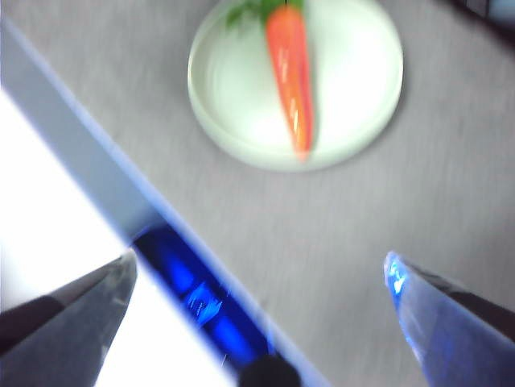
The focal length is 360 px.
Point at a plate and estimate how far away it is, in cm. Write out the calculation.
Pixel: (355, 47)
Edge pixels: (188, 85), (401, 85)
Span in the image = 401 - 188 = 213 px
Actual span ~ 19.6 cm
Distance = focal length * actual span / span in the image = 360 * 19.6 / 213 = 33.1 cm
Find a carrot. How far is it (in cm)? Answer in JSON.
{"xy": [282, 15], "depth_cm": 34.3}
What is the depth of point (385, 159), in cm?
33.1
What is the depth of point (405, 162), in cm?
32.8
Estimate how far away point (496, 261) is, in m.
0.300
